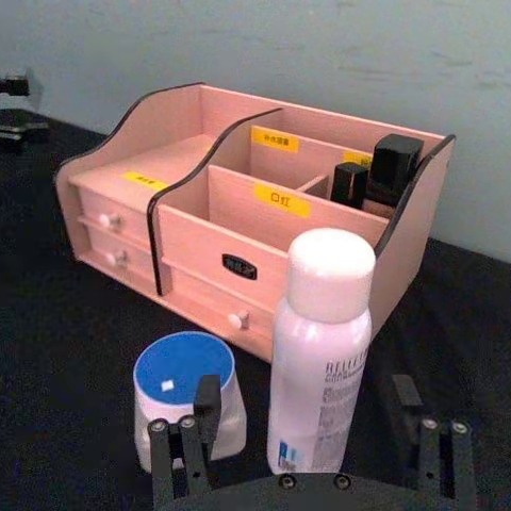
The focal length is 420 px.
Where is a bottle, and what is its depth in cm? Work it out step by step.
Position in the image: (322, 351)
Edges: (273, 349), (366, 354)
Size in pixels = √((366 - 273)² + (354 - 349)²) = 93 px
True size ≈ 4.1 cm
Depth = focal length · true size / size in pixels = 420 · 4.1 / 93 = 18.5 cm
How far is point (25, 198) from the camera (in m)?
0.500
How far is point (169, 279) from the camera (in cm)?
35.2
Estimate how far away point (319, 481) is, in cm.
10.4
